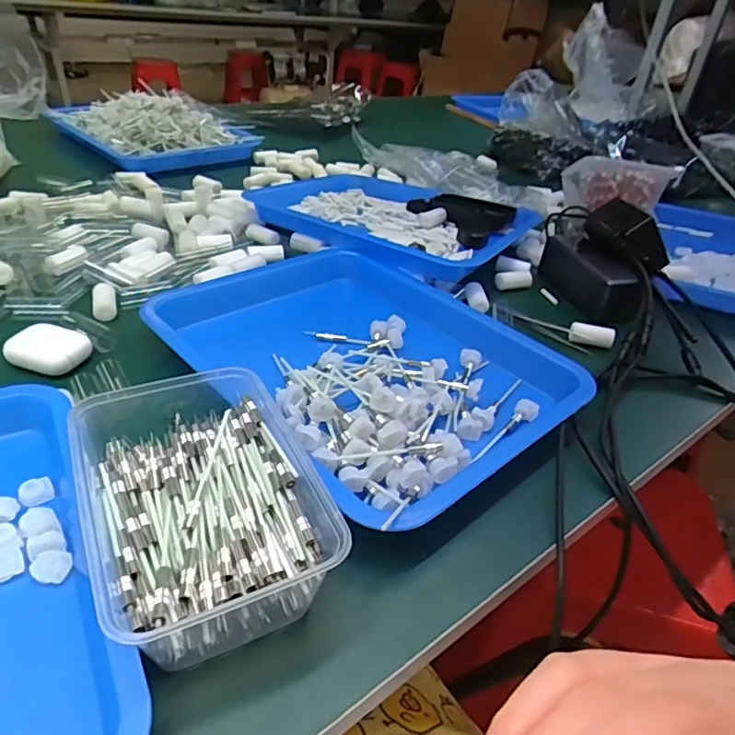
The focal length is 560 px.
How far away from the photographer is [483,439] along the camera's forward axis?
435 mm

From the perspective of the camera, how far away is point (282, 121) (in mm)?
1192

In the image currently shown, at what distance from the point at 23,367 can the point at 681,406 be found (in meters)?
0.566

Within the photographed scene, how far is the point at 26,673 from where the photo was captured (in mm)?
263

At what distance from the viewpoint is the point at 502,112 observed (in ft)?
4.122

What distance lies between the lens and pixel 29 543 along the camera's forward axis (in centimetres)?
30.6

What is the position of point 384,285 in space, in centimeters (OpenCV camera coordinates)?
(1.8, -8.9, 59.9)

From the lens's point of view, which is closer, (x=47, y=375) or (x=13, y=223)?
(x=47, y=375)

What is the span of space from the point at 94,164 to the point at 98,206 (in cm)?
24.1

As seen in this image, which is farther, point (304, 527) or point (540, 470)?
point (540, 470)

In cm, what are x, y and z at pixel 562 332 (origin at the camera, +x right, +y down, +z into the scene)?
(20.1, -3.7, 57.2)

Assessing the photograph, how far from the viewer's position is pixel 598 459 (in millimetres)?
414

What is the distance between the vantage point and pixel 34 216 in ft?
2.120

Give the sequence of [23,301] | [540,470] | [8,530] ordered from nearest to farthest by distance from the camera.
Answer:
[8,530] → [540,470] → [23,301]

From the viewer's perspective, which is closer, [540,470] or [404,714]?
[540,470]

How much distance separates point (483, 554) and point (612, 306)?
359 mm

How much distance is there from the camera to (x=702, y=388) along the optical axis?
0.527m

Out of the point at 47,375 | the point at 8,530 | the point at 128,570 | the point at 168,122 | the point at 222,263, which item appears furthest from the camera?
the point at 168,122

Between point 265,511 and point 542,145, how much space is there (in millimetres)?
984

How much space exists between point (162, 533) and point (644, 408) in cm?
43.4

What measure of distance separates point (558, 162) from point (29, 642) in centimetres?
106.2

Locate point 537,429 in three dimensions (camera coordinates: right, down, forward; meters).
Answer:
(0.127, 0.047, 0.416)

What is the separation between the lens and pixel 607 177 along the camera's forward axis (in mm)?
728
